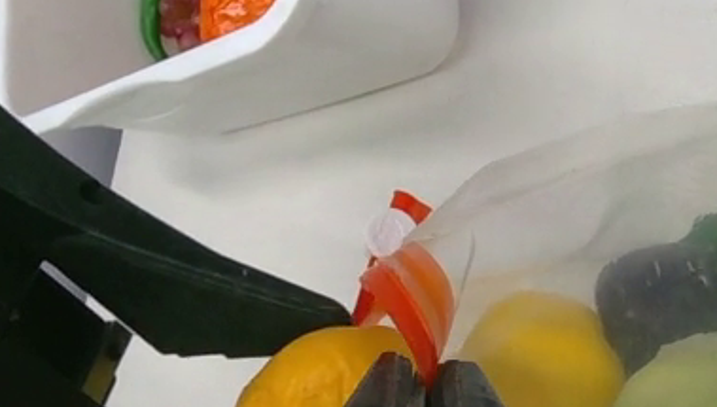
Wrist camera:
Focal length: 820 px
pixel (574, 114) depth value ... 42.4 cm
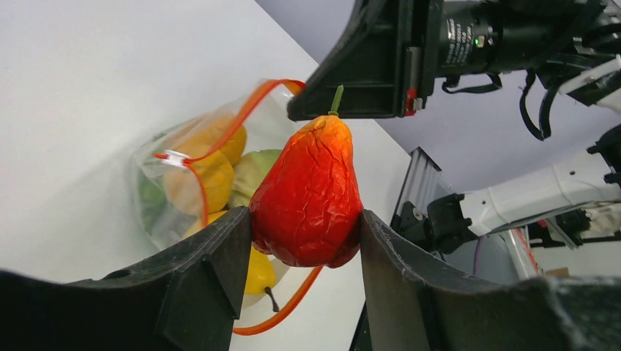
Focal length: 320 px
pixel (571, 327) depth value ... 3.0 cm
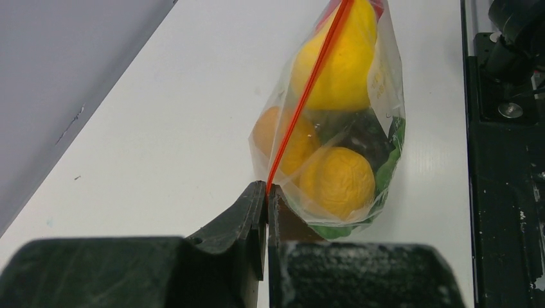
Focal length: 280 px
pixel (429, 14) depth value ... 55.8 cm
